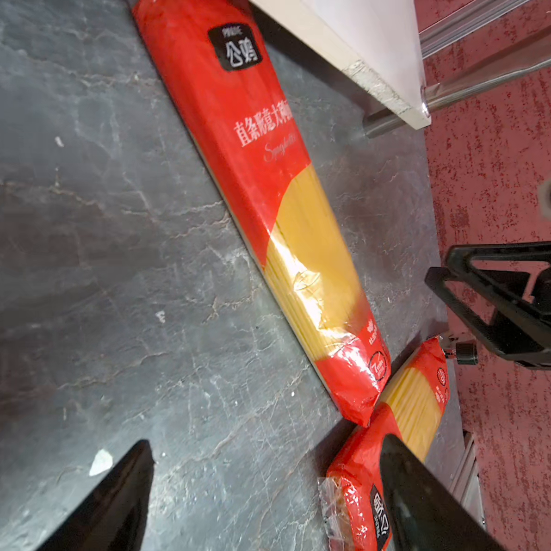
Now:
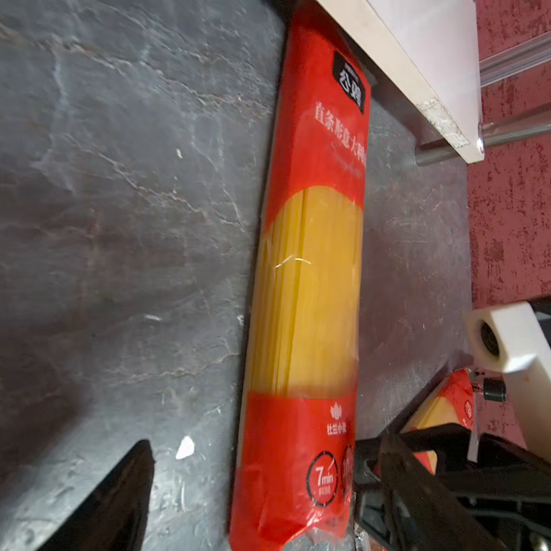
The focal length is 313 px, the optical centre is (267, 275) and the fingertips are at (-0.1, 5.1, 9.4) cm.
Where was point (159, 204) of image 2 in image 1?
[36, 200]
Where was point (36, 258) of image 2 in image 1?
out of view
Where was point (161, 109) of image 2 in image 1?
[29, 94]
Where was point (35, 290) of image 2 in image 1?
out of view
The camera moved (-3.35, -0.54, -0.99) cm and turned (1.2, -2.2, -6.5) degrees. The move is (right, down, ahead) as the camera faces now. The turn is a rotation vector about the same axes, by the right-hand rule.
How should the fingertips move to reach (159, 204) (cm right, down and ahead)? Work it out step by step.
Same point in image 1: (36, 200)
Lens distortion: small
Corrected for the turn = (36, 200) rotated by (-1.2, 2.2, 6.5) degrees = (64, 185)
Disparity in x = 64 - 159 = -95 px
Pixels from centre = 64 - 267 = -203 px
Depth = (focal length × move right - pixels from centre × move ahead) / disparity = (313 × (-3.35) - (-203) × (-0.99)) / (-95) = (-1048.55 - 200.97) / (-95) = -1249.52 / (-95) = 13.2 cm
Right of the camera ≈ -4.5 cm
Down from the camera ≈ -2.8 cm
From the fingertips = (right, down, depth) - fingertips = (-4.5, -2.8, 13.2) - (-0.1, 5.1, 9.4) = (-4.4, -7.9, 3.8) cm
Between the fingers? no
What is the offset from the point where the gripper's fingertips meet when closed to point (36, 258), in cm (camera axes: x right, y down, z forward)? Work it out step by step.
Same point in image 1: out of view, so can't triangulate
Estimated depth ≈ 10.0 cm
Right of the camera = (x - centre x) × depth / focal length = (36 - 267) × 10.0 / 313 = -7.4 cm
Down from the camera = (y - centre y) × depth / focal length = (258 - 275) × 10.0 / 313 = -0.5 cm
From the fingertips = (right, down, depth) - fingertips = (-7.4, -0.5, 10.0) - (-0.1, 5.1, 9.4) = (-7.3, -5.6, 0.6) cm
Between the fingers? no
